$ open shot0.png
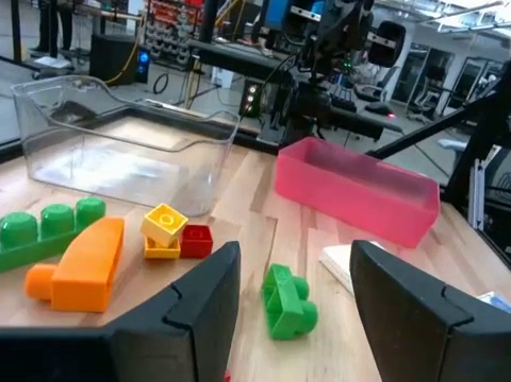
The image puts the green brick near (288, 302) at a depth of 28.1 cm.
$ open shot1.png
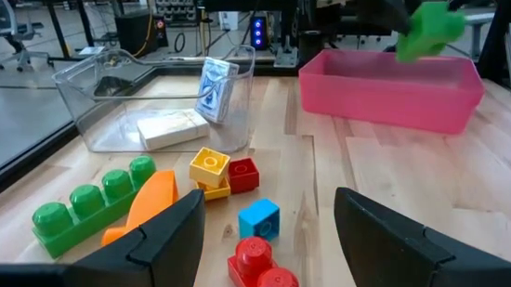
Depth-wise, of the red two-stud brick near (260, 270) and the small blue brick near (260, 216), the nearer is the red two-stud brick.
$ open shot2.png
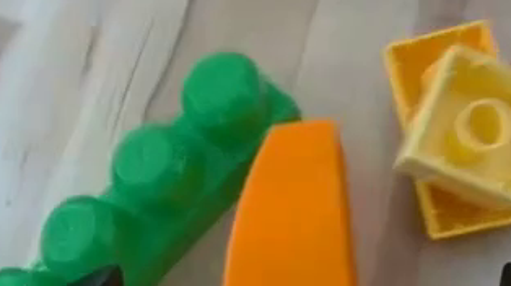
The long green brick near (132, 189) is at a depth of 15.9 cm.
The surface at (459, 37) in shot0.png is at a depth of 368.4 cm.
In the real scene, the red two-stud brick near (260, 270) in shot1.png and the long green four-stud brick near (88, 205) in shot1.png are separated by 17.1 cm, point to point.
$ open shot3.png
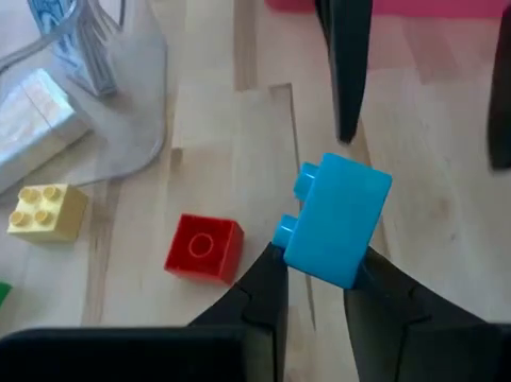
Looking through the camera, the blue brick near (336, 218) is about 8.0 cm away.
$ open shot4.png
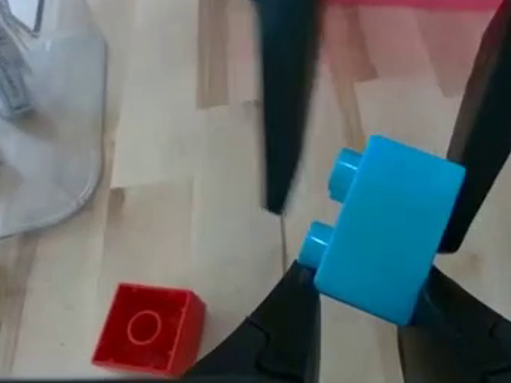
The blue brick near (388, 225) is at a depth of 8.0 cm.
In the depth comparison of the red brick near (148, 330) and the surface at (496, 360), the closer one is the surface at (496, 360).
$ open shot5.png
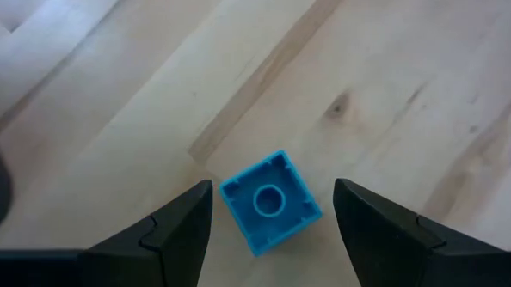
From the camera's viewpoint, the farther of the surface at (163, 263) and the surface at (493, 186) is the surface at (493, 186).
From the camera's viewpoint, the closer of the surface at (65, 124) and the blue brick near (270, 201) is the blue brick near (270, 201).
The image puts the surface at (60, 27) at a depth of 15.7 cm.
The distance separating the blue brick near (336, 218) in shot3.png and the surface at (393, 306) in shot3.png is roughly 2.4 cm.
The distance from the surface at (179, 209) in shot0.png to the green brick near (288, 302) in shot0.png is 20.7 cm.
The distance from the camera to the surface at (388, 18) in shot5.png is 15.6 cm.
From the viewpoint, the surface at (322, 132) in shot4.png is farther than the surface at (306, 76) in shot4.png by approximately 14.7 cm.
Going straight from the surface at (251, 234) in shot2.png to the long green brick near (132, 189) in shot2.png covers 3.9 cm.
